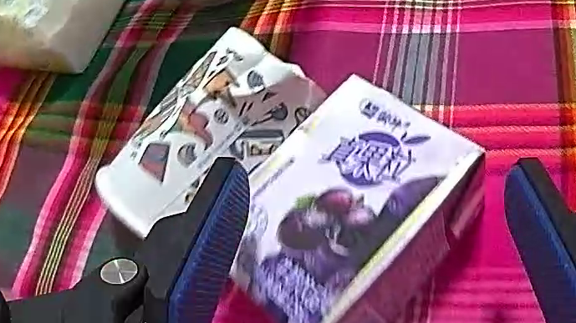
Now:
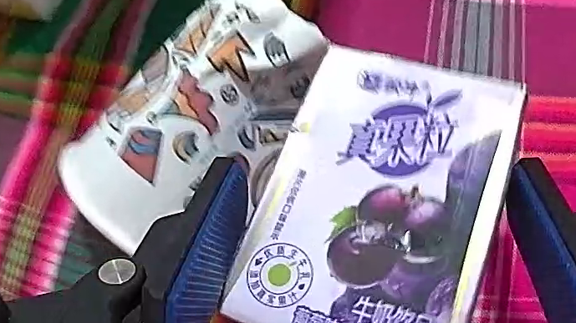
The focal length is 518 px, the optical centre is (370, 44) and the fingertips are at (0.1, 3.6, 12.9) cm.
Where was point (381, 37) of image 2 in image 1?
[341, 69]
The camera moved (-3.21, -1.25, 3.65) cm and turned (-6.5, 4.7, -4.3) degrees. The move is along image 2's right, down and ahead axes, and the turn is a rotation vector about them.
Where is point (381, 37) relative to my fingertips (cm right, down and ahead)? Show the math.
Match in image 1: (341, 69)
Lens distortion: small
Corrected for the turn = (341, 69) rotated by (6.5, -4.7, 4.3) degrees = (298, 6)
Parallax in x = 298 - 381 = -83 px
Pixels from centre = 298 - 370 = -72 px
Depth = (focal length * move right - pixels from centre * move ahead) / parallax = (518 * (-3.21) - (-72) * 3.65) / (-83) = (-1662.78 - (-262.8)) / (-83) = -1399.98 / (-83) = 16.9 cm
Right of the camera = (x - centre x) * depth / focal length = (381 - 370) * 16.9 / 518 = 0.4 cm
Down from the camera = (y - centre y) * depth / focal length = (37 - 44) * 16.9 / 518 = -0.2 cm
Offset = (right, down, depth) - fingertips = (0.4, -0.2, 16.9) - (0.1, 3.6, 12.9) = (0.3, -3.8, 4.0) cm
Between the fingers? no
